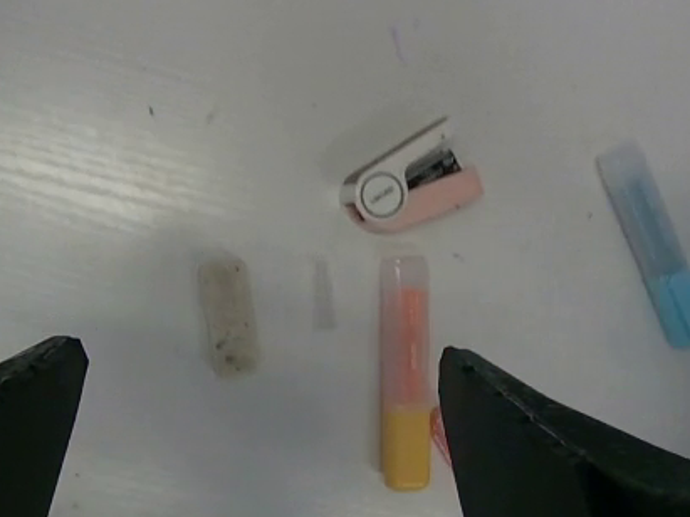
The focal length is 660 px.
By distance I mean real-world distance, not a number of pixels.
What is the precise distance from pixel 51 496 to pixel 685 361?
1.185 feet

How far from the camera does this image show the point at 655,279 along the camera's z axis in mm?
366

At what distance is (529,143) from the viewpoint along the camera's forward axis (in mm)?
355

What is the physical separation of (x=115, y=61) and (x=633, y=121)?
27.0 cm

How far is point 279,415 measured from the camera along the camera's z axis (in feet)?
1.065

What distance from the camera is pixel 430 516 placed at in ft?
1.143

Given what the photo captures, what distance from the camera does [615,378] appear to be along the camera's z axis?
374 millimetres

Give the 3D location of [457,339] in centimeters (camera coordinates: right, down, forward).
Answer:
(5.8, 4.3, 34.8)

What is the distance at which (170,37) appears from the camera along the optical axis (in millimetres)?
304

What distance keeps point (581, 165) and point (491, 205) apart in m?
0.056

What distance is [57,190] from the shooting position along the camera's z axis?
29.3 cm

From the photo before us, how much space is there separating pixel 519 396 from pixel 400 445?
226 millimetres

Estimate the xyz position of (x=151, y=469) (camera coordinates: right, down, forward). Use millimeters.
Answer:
(-94, 102, 309)

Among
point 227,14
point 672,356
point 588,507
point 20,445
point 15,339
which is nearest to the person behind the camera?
point 588,507

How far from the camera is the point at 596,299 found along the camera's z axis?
36.9cm

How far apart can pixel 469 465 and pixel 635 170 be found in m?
0.282

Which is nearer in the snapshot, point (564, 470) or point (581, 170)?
point (564, 470)

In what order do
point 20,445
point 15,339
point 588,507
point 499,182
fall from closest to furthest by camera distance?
point 588,507 → point 20,445 → point 15,339 → point 499,182

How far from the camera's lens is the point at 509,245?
354mm

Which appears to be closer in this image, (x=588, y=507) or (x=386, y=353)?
(x=588, y=507)

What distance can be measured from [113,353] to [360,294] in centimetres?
12.4

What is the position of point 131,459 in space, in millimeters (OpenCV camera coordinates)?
(-103, 97, 306)
